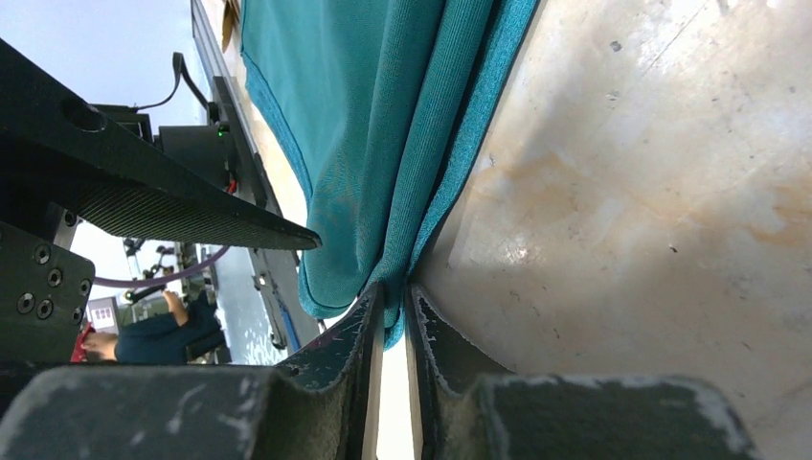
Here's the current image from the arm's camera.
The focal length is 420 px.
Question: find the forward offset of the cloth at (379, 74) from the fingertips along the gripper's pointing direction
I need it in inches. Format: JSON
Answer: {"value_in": 1.2}

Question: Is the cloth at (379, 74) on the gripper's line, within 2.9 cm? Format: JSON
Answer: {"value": false}

